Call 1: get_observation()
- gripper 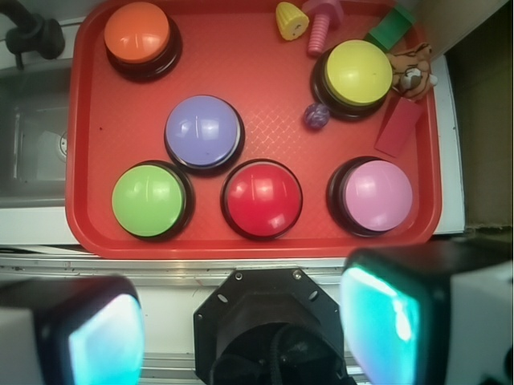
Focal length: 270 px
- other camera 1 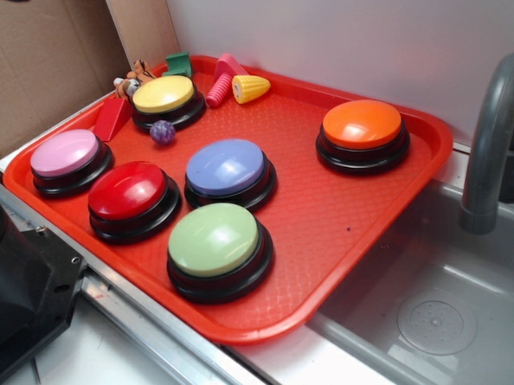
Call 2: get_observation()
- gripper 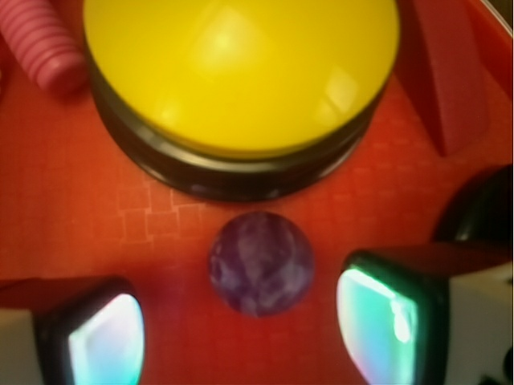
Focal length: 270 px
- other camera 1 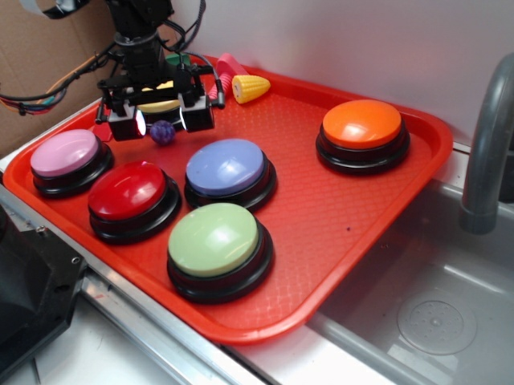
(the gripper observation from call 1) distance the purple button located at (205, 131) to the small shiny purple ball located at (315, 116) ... 11 centimeters
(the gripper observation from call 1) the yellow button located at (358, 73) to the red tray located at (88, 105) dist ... 30 centimeters
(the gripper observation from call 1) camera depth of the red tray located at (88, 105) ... 29 centimeters
